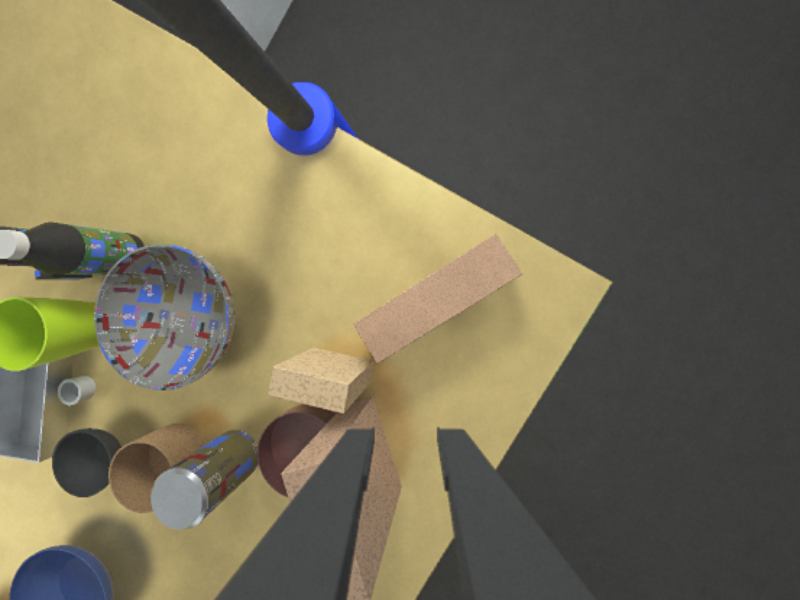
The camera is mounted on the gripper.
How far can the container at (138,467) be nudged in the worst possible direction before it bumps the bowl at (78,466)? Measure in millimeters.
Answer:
16
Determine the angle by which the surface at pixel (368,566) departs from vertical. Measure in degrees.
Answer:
0
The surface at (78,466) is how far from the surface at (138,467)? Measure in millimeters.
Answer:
92
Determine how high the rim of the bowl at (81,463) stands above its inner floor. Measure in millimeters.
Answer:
40
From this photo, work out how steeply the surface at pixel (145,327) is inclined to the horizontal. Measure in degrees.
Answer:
40
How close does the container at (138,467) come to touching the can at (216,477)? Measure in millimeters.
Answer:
11
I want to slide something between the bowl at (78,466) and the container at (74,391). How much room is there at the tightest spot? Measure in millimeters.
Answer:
37
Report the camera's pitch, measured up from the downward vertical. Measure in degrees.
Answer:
9
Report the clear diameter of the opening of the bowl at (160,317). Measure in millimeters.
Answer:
174
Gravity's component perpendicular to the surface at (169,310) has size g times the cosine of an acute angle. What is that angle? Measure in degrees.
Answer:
0
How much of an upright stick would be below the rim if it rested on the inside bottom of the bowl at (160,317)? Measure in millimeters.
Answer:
57
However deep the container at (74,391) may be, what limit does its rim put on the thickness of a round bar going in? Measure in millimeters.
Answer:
28
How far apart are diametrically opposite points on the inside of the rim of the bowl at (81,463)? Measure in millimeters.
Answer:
81
